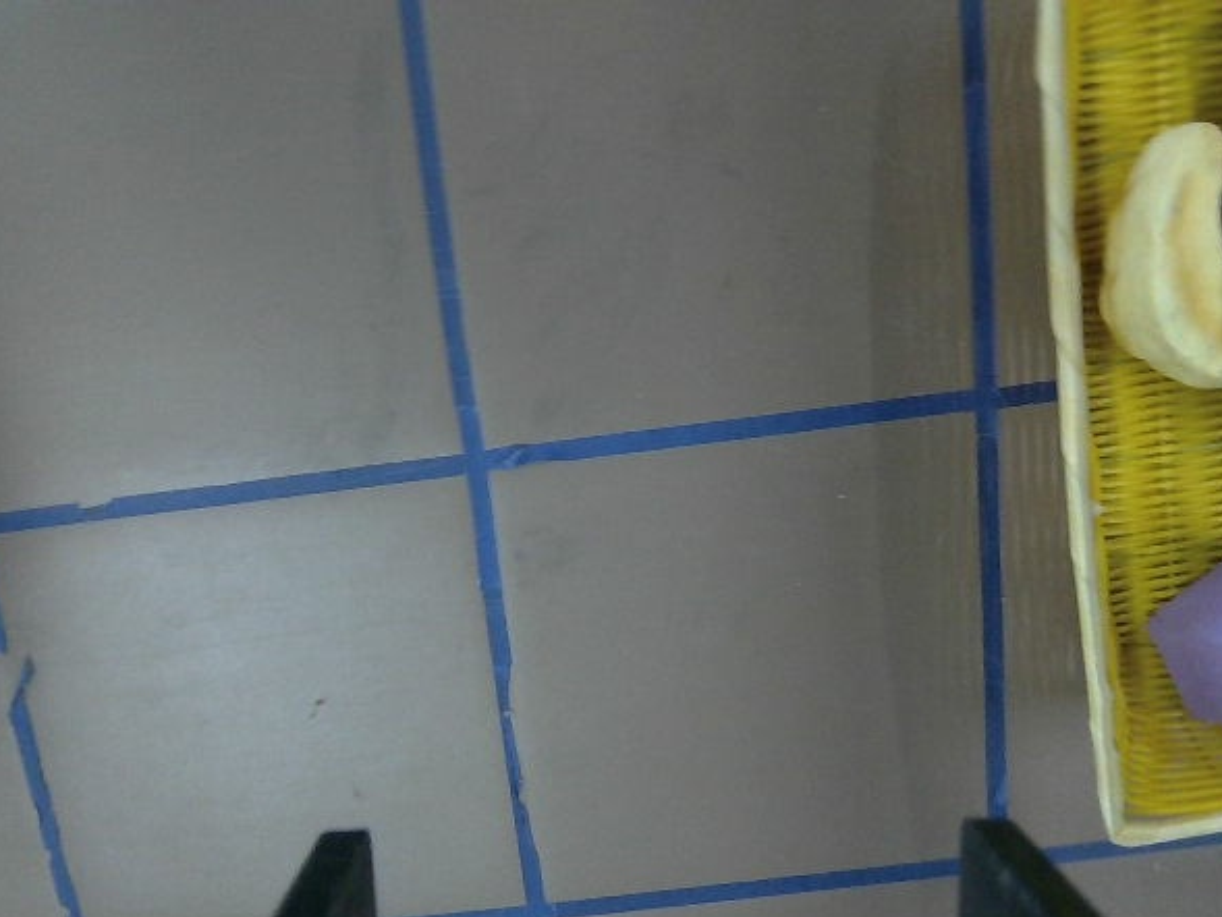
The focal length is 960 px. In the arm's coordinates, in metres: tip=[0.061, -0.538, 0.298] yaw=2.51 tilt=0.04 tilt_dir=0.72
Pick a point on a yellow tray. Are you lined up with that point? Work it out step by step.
Yellow tray: at (1127, 67)
Where the gripper would land: (625, 531)
Gap right in the picture ≈ 0.216 m
Gap up in the picture ≈ 0.200 m
Picture right, in the arm's axes = (cos(yaw), sin(yaw)) = (cos(2.51), sin(2.51)) = (-0.807, 0.590)
Picture up, in the arm's axes = (-sin(yaw), cos(yaw)) = (-0.590, -0.807)
Move = gap right × picture right + gap up × picture up = 0.216 × (-0.807, 0.590) + 0.200 × (-0.590, -0.807) = (-0.292, -0.034) m
New position = tip + move = (0.061, -0.538) + (-0.292, -0.034) = (-0.231, -0.572) m
Distance to move = √((-0.292)² + (-0.034)²) = 0.294 m
Lined up (within 0.02 m)? 0.294 ≥ 0.02, so no
